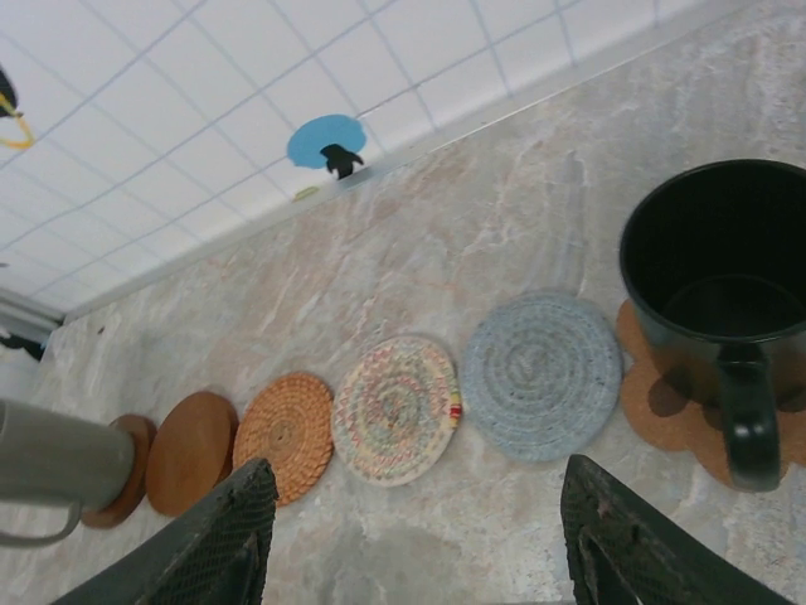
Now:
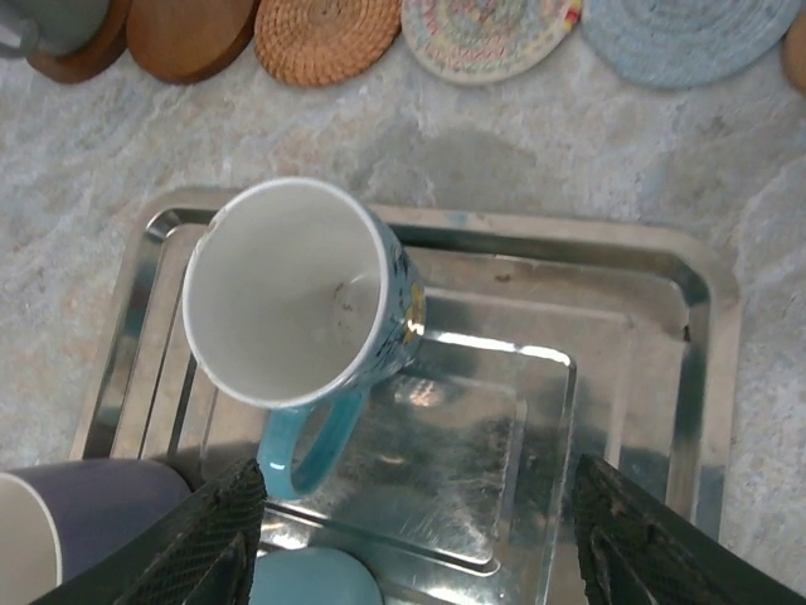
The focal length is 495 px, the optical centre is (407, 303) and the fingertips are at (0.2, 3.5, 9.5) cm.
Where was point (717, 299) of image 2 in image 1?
out of view
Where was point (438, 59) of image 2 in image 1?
[364, 470]
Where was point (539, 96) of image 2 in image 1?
[450, 485]
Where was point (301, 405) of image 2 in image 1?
out of view
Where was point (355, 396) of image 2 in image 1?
out of view
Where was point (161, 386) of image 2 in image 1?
out of view
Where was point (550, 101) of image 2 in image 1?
[459, 488]
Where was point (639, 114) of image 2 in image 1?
[531, 488]
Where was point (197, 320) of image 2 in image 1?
out of view
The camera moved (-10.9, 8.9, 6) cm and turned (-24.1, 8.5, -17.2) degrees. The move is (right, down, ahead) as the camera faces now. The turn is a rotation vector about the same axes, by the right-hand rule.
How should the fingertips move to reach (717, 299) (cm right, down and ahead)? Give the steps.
Same point in image 1: out of view, so can't triangulate
Depth ≈ 22.2 cm
Right of the camera ≈ 14.1 cm
Down from the camera ≈ -0.2 cm
Offset = (right, down, depth) - fingertips = (14.1, -0.2, 22.2) - (0.2, 3.5, 9.5) = (13.9, -3.7, 12.7) cm
Between the fingers? no
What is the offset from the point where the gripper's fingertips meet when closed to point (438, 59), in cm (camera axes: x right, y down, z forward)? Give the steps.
Same point in image 1: (364, 470)
Lens distortion: small
Corrected for the turn = (364, 470) rotated by (24.1, -8.5, 17.2) degrees = (276, 229)
Parallax in y = 229 - 59 = 170 px
Pixels from centre = 229 - 303 = -74 px
Depth = (focal length × move down - pixels from centre × move ahead) / parallax = (495 × 8.9 - (-74) × 6) / 170 = (4405.5 - (-444)) / 170 = 4849.5 / 170 = 28.5 cm
Right of the camera = (x - centre x) × depth / focal length = (438 - 407) × 28.5 / 495 = 1.8 cm
Down from the camera = (y - centre y) × depth / focal length = (59 - 303) × 28.5 / 495 = -14.0 cm
Offset = (right, down, depth) - fingertips = (1.8, -14.0, 28.5) - (0.2, 3.5, 9.5) = (1.6, -17.5, 19.0) cm
Between the fingers? no
